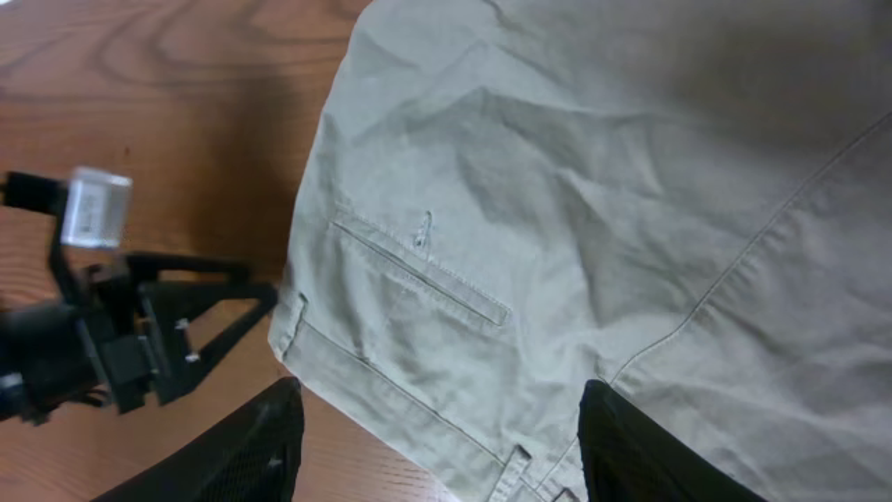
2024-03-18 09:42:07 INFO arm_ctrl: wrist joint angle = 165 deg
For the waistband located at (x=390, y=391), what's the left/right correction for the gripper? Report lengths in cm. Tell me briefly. Laterally, the waistband located at (x=390, y=391) lies away from the gripper tips by 3.5 centimeters left.
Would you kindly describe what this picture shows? The picture shows a piece of clothing with a slit pocket and stitched seams lying on a wood-grain surface, with a robotic gripper at the left and two dark gripper fingertips along the bottom edge.
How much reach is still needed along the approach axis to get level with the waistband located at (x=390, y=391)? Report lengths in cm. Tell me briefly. The approach depth from the fingertips to the waistband located at (x=390, y=391) is about 16.3 centimeters.
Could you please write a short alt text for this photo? A garment lies spread on a wooden surface beside a black robotic gripper.
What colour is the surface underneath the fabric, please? Reddish brown
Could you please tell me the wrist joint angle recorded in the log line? The recorded wrist joint angle is 165 degrees.
